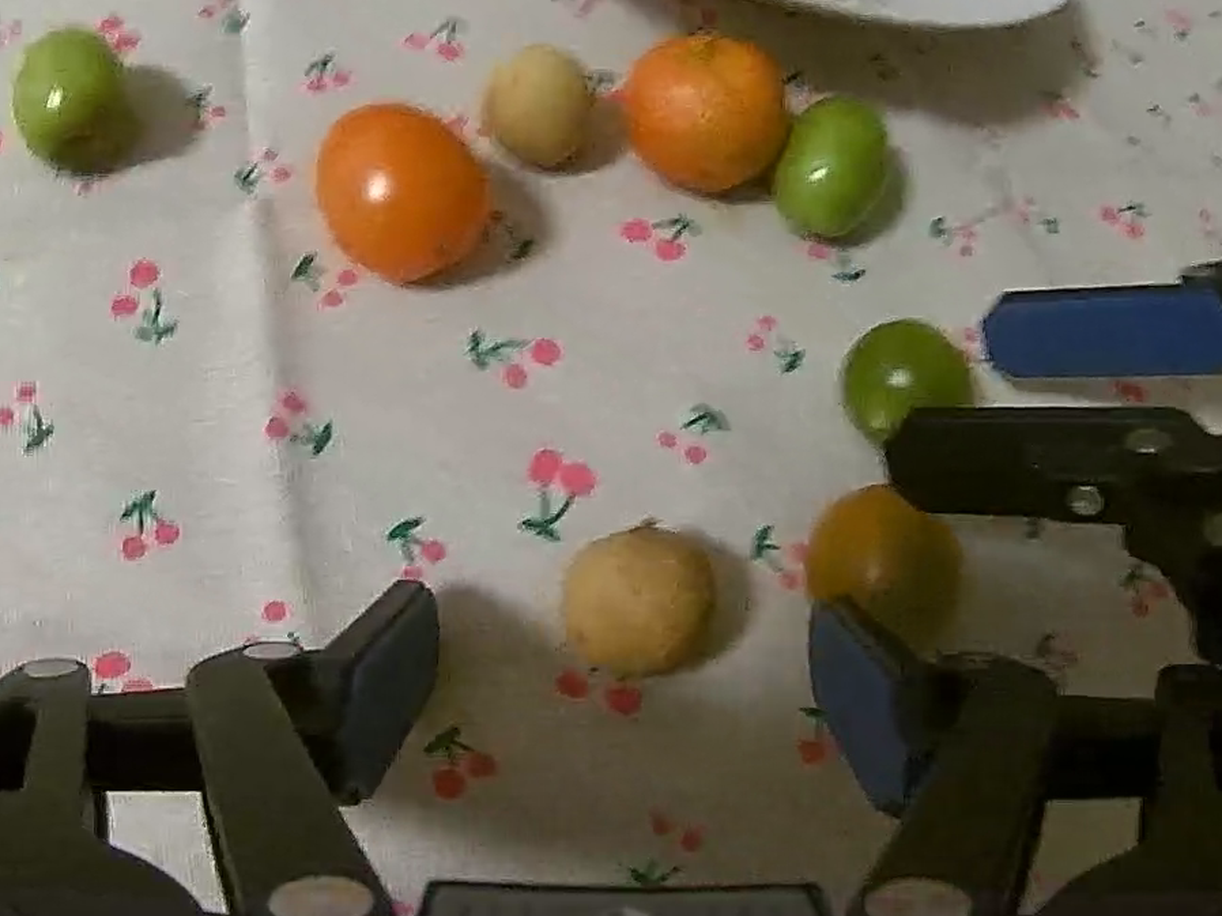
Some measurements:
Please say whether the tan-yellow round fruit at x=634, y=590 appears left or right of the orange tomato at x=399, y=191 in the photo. right
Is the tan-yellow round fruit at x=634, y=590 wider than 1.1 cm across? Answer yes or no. Yes.
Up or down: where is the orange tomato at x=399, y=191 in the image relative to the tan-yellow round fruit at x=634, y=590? up
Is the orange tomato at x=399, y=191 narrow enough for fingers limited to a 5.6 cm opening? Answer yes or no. Yes.
